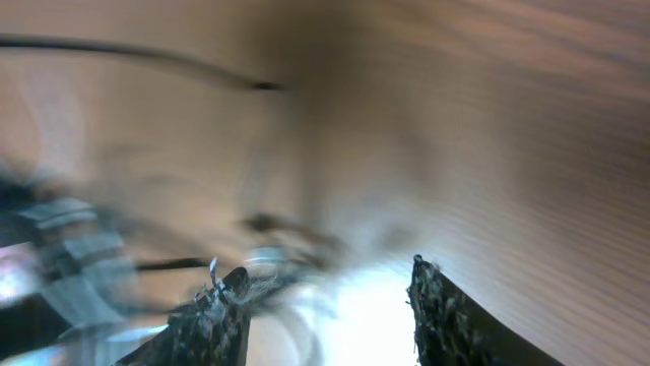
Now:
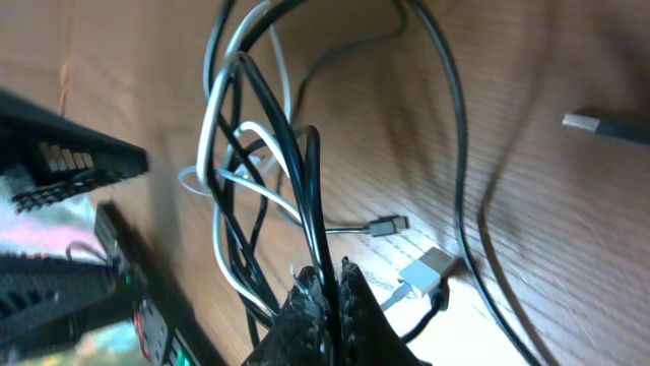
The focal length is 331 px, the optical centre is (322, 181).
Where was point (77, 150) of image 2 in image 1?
moved
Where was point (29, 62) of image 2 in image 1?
out of view
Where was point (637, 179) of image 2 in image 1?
[539, 234]
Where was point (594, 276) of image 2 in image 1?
[507, 311]
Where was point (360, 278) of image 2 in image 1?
on the gripper
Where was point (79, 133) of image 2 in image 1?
moved
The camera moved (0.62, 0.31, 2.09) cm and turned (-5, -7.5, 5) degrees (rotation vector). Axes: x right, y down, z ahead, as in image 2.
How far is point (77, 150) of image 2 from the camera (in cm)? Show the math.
In image 1: it moved, so can't triangulate
Depth by eye ≈ 17.4 cm
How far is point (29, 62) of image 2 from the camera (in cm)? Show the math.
In image 1: out of view, so can't triangulate
Depth by eye ≈ 67.4 cm
